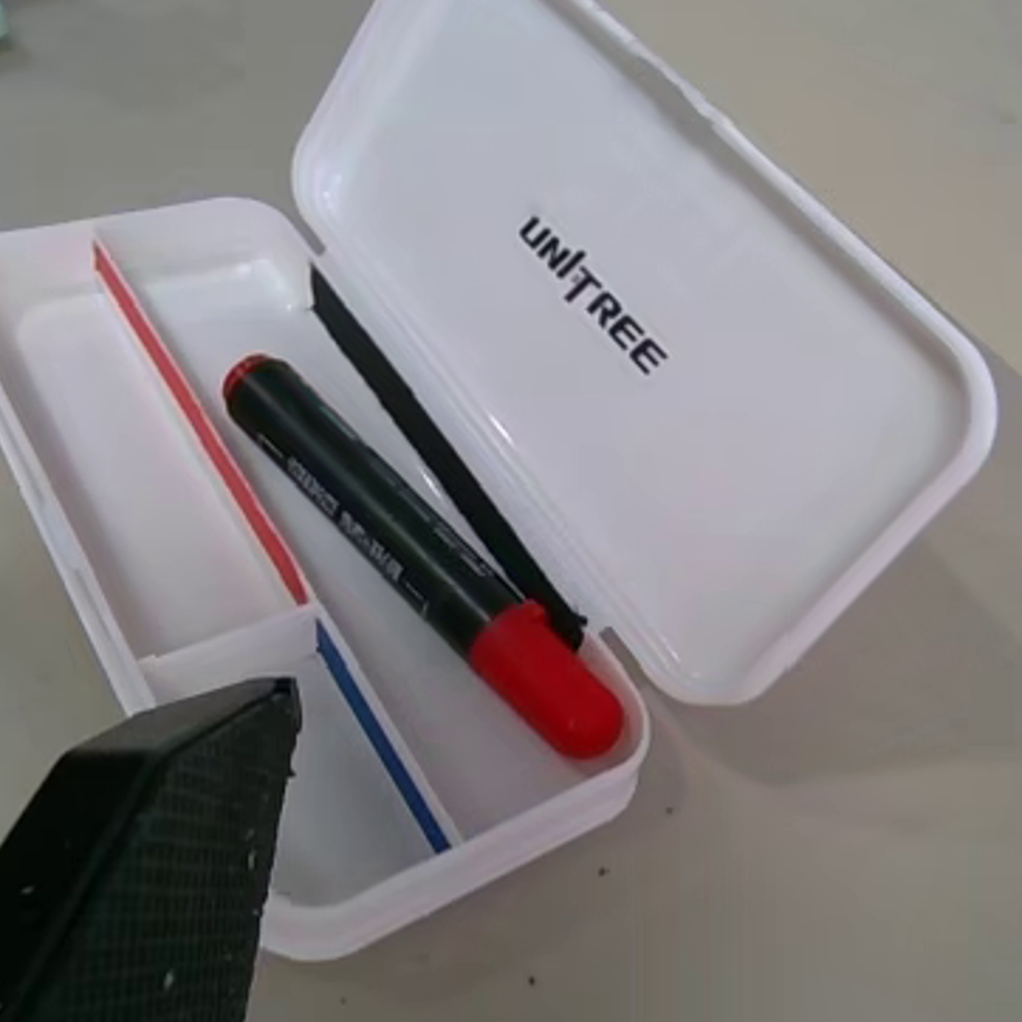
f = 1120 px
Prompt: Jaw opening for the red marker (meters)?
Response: 0.017 metres.

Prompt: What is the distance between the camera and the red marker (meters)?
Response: 0.229 metres.

